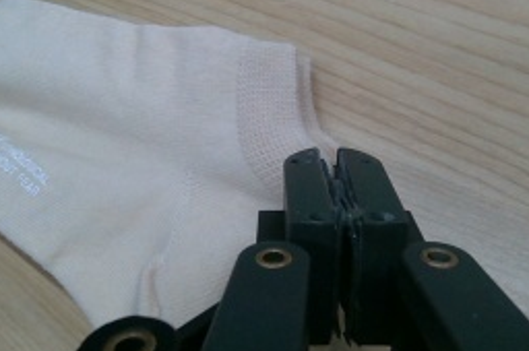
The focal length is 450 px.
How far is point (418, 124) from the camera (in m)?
0.13
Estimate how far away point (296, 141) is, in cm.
10.6
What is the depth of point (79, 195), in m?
0.12
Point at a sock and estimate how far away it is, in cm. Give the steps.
Location: (106, 129)
Opposite edges: (11, 240), (191, 27)
Size in the image = sqrt((191 - 11)^2 + (240 - 27)^2) = 279 px
Physical size: about 8.6 cm
Depth = focal length * physical size / size in the image = 450 * 8.6 / 279 = 13.9 cm
